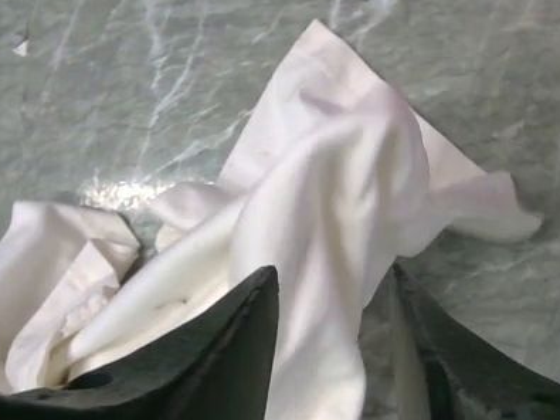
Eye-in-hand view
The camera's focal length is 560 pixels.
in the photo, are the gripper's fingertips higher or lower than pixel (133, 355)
higher
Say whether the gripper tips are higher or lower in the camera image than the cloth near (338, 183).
lower
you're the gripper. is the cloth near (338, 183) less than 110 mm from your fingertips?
yes
